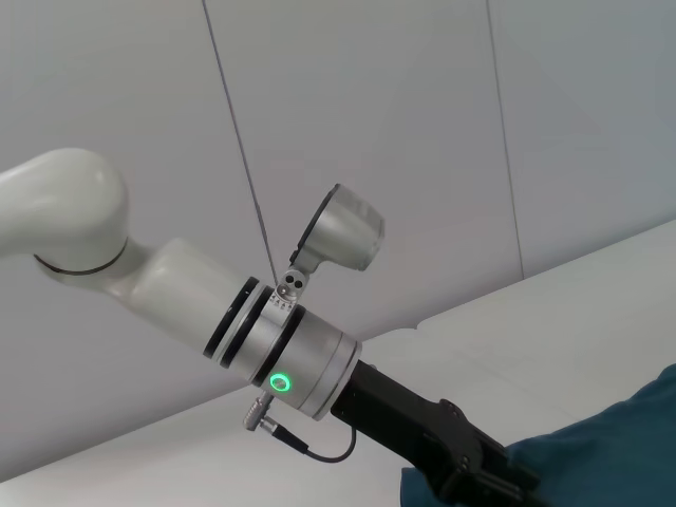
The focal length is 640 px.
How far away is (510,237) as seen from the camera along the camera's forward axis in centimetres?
100.8

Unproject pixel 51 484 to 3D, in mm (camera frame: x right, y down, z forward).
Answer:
(-326, 255, 719)

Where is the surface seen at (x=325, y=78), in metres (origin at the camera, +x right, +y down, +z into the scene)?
(-0.024, -0.225, 0.815)

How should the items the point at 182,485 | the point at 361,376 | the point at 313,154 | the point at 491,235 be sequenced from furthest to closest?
1. the point at 491,235
2. the point at 313,154
3. the point at 182,485
4. the point at 361,376

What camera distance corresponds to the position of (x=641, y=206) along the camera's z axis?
1.110 metres

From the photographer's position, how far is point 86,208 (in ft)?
1.227

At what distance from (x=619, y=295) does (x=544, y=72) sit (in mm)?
341

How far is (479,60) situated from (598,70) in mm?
220

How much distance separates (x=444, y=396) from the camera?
0.729m

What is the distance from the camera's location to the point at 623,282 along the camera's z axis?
0.926m

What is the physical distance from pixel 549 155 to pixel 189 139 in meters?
0.554

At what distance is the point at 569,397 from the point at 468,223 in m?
0.353

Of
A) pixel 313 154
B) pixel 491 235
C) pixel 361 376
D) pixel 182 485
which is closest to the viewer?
pixel 361 376

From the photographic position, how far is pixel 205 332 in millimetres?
417

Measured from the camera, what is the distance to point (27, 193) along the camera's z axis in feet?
1.212

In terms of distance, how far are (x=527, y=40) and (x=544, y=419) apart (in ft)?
1.811

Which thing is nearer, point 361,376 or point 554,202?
point 361,376

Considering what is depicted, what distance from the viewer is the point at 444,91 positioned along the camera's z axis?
2.918 ft

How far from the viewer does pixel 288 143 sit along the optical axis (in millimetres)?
815

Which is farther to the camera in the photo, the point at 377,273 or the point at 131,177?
the point at 377,273

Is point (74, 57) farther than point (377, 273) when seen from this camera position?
No

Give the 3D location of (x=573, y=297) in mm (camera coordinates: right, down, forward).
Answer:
(325, 60, 914)

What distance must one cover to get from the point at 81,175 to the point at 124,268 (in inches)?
2.82
